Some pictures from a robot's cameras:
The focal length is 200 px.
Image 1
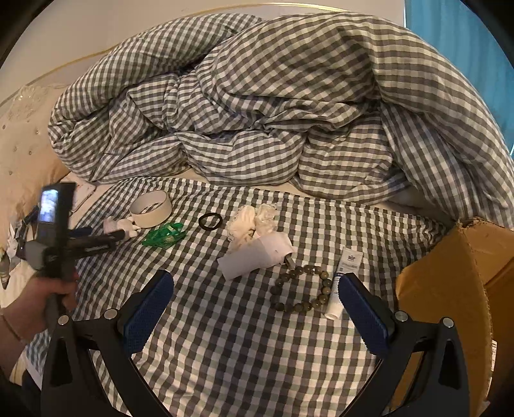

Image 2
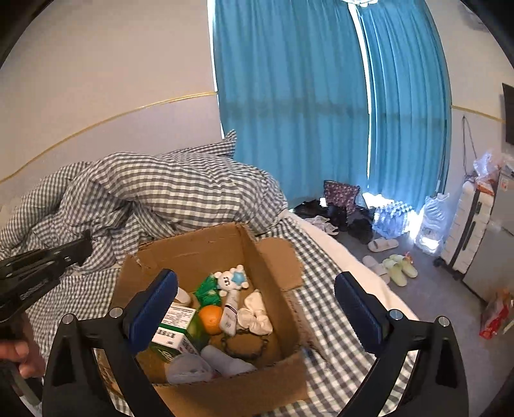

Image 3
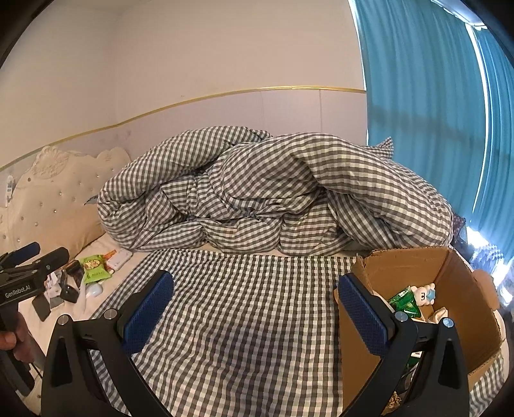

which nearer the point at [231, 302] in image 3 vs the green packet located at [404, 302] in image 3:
The green packet located at [404, 302] in image 3
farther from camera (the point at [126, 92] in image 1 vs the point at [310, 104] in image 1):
The point at [126, 92] in image 1
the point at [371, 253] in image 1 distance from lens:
27.5 cm
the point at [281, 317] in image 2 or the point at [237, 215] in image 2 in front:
The point at [281, 317] in image 2
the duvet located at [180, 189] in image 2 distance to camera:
39.3 cm
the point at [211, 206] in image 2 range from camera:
39.5 cm
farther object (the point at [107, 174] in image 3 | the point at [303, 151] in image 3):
The point at [107, 174] in image 3
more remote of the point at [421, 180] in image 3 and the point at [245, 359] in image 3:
The point at [421, 180] in image 3
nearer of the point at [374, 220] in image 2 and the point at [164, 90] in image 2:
The point at [164, 90] in image 2
